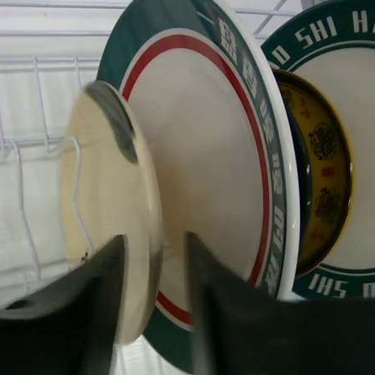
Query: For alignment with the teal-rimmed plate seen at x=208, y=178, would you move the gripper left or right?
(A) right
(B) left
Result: A
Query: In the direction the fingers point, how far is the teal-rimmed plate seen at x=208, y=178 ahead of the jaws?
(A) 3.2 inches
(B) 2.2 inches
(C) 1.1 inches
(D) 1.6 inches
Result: C
